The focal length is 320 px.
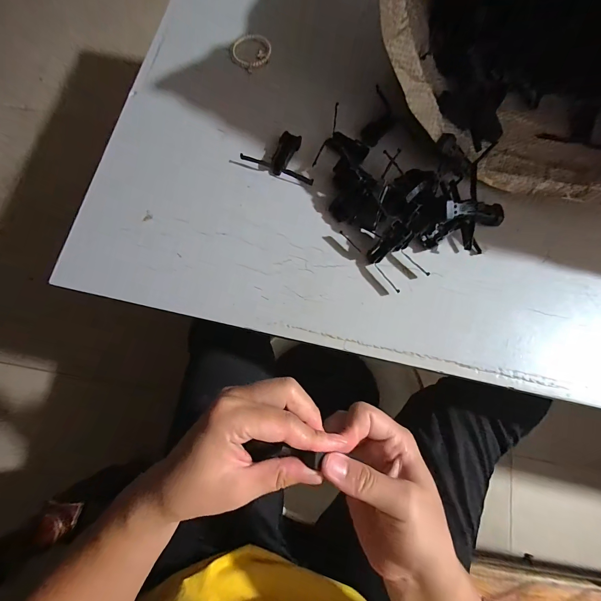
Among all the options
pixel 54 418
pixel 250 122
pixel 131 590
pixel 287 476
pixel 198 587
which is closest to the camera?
pixel 287 476

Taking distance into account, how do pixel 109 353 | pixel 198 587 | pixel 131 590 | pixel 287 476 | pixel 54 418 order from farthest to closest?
pixel 54 418
pixel 109 353
pixel 198 587
pixel 131 590
pixel 287 476

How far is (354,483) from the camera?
0.195m

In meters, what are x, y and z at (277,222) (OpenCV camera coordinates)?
(-0.025, -0.084, 0.342)

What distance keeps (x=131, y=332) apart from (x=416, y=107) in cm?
58.0

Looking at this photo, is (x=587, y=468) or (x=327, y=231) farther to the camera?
(x=587, y=468)

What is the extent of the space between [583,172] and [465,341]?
0.719 feet

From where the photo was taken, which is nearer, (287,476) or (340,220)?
(287,476)

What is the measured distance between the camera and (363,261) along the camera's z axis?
0.329 metres

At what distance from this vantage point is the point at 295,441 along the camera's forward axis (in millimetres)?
194

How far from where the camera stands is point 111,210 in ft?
1.111

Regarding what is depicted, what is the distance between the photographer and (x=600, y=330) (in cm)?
31.6

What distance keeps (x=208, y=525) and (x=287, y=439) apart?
27.7cm

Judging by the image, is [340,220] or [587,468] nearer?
[340,220]

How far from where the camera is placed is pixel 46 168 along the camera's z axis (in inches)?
42.00

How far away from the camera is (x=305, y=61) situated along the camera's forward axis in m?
0.409

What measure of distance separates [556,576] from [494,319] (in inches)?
19.40

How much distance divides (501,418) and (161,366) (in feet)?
1.895

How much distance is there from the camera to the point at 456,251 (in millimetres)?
330

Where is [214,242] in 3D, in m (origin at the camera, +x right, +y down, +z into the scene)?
(-0.092, -0.061, 0.335)

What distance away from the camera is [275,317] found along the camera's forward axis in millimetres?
315

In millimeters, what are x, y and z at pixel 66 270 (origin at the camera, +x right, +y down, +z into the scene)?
(-241, -30, 325)

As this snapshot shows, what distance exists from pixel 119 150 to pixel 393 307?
34.8 cm
